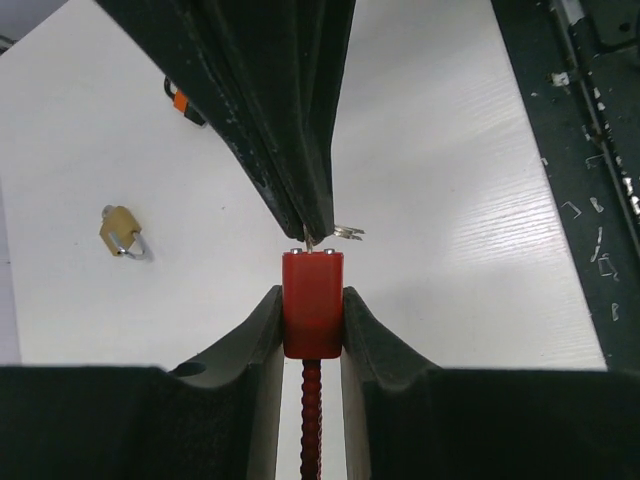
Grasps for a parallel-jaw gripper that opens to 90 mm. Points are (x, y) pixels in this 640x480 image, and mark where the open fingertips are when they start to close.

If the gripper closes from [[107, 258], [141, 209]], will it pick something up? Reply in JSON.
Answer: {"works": true}

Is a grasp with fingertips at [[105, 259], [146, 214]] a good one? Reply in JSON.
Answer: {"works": true}

